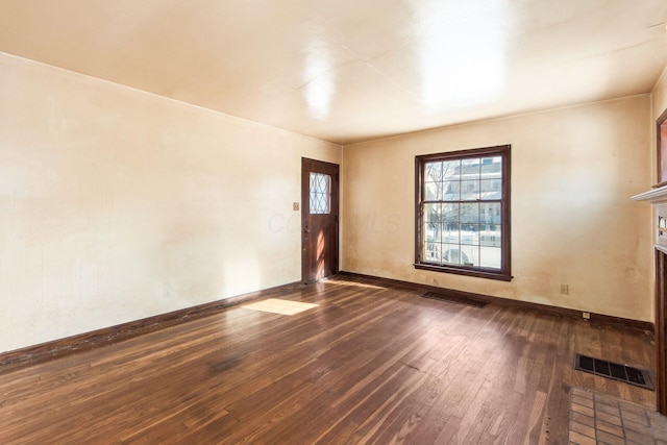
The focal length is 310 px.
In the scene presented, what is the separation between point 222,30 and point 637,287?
5.00 metres

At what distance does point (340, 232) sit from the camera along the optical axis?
20.7 ft

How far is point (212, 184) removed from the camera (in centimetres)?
414

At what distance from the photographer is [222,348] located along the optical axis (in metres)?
2.94

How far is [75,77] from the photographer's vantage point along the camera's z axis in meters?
2.99

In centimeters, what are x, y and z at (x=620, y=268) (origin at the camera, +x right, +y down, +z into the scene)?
(339, 54, 364)

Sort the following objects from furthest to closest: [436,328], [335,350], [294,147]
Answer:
[294,147]
[436,328]
[335,350]

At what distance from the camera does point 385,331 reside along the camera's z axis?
3.38 meters

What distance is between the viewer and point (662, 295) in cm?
209

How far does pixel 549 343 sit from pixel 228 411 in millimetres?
3049

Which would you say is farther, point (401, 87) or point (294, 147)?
point (294, 147)

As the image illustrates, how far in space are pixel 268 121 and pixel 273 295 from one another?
2.68 m

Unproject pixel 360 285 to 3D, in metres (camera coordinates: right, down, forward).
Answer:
(0.48, 1.13, 5.57)

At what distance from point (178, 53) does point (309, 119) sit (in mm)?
2117

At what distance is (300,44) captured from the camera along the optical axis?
2.48m

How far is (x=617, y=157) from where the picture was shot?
3.63 meters

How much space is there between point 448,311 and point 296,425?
2.85 metres

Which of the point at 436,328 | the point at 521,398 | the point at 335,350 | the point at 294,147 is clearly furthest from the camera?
the point at 294,147

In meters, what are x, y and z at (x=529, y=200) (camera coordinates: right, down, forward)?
(2.68, -0.30, 4.20)

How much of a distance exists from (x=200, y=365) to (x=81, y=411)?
2.61 ft

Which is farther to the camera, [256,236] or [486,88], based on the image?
[256,236]

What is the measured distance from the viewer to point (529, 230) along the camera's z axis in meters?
4.22
